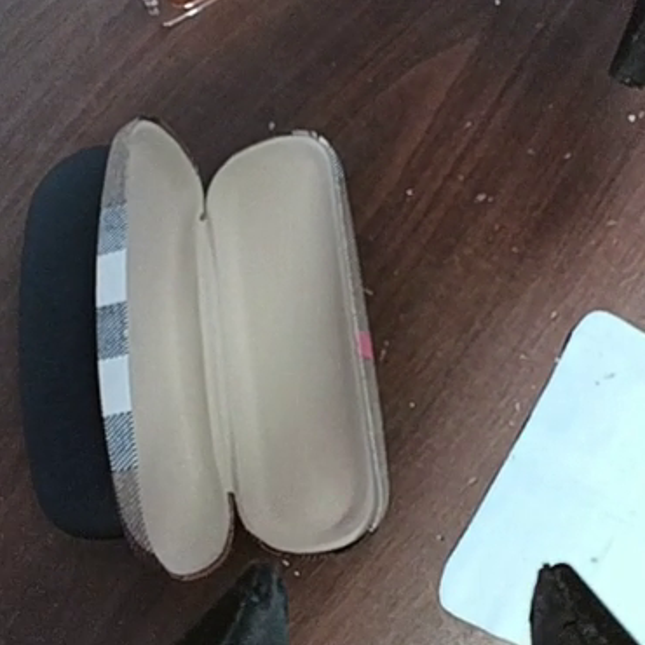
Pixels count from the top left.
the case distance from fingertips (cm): 14
